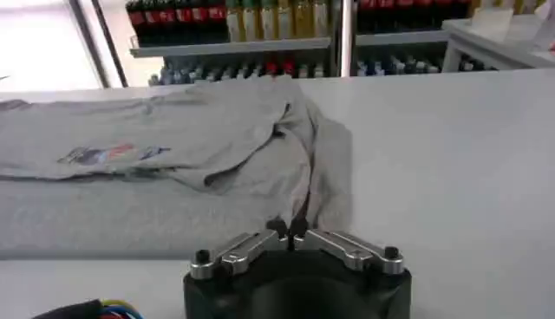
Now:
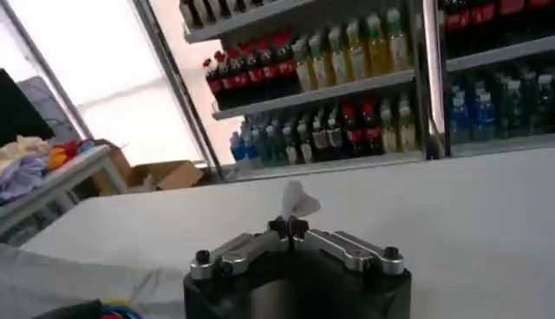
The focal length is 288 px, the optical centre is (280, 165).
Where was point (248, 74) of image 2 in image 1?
[175, 12]
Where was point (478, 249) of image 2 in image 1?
[357, 115]
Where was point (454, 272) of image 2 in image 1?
[341, 124]
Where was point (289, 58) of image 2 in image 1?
[220, 4]
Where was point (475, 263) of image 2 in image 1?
[354, 120]
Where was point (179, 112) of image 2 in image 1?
[84, 49]
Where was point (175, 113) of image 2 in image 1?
[78, 50]
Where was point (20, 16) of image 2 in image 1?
out of view
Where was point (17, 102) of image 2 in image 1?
out of view
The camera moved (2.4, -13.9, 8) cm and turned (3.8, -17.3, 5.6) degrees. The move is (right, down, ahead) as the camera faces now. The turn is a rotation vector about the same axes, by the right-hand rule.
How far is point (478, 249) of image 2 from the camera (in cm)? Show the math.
In image 1: (357, 115)
Lens distortion: small
With the camera's turn undone = (357, 115) rotated by (-3.8, 17.3, -5.6) degrees = (455, 116)
Shift in y = 116 - 249 = -133 px
Pixels from centre = 116 - 165 = -49 px
Depth = (focal length * move down - pixels from centre * move ahead) / shift = (288 * (-13.9) - (-49) * 8) / (-133) = (-4003.2 - (-392)) / (-133) = -3611.2 / (-133) = 27.2 cm
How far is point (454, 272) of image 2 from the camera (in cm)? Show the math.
In image 1: (341, 124)
Lens distortion: small
With the camera's turn undone = (341, 124) rotated by (-3.8, 17.3, -5.6) degrees = (436, 129)
Shift in y = 129 - 272 = -143 px
Pixels from centre = 129 - 165 = -36 px
Depth = (focal length * move down - pixels from centre * move ahead) / shift = (288 * (-13.9) - (-36) * 8) / (-143) = (-4003.2 - (-288)) / (-143) = -3715.2 / (-143) = 26.0 cm
